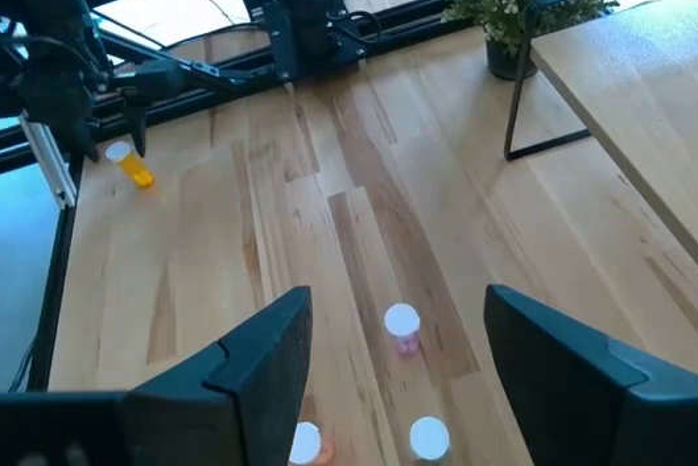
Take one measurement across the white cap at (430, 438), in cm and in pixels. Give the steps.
Physical size ≈ 2.7 cm
Endpoints: (409, 438), (449, 438)
Size in pixels = 449 - 409 = 40 px
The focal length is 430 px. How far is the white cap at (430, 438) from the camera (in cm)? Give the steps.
Depth = focal length · physical size / size in pixels = 430 · 2.7 / 40 = 29.0 cm
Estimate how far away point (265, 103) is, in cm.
59.5
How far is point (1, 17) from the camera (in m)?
0.37
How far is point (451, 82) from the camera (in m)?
0.56
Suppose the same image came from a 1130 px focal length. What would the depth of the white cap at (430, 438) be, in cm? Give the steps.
Depth = focal length · physical size / size in pixels = 1130 · 2.7 / 40 = 76.3 cm
